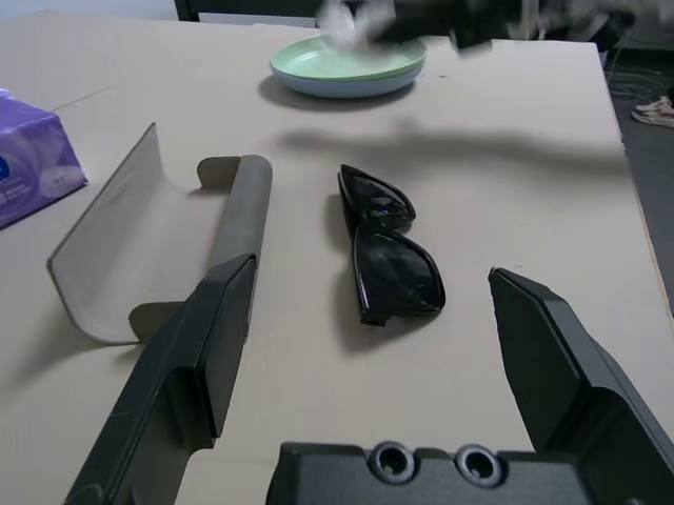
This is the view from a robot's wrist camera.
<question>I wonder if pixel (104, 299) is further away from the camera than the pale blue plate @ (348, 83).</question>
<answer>no</answer>
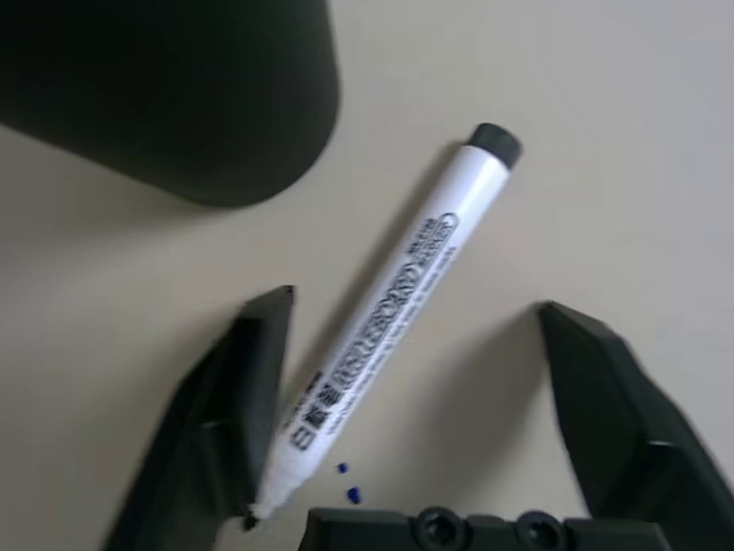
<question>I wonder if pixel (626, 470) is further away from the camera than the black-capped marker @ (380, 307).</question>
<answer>no</answer>
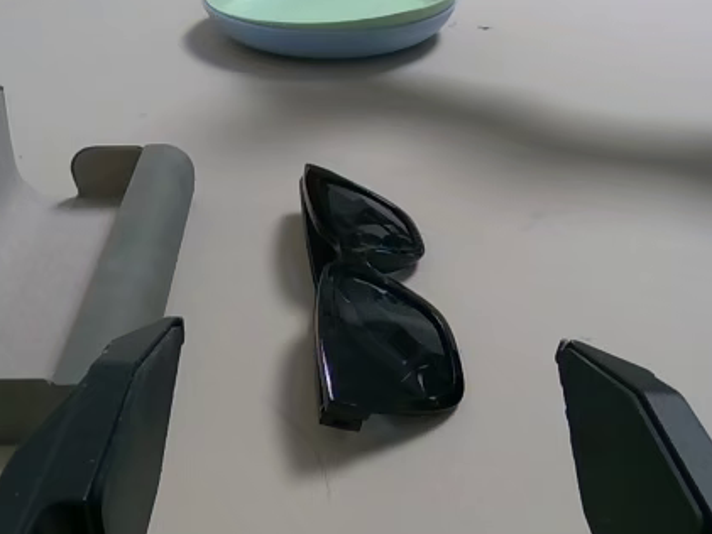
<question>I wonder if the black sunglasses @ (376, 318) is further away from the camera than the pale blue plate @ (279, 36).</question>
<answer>no</answer>
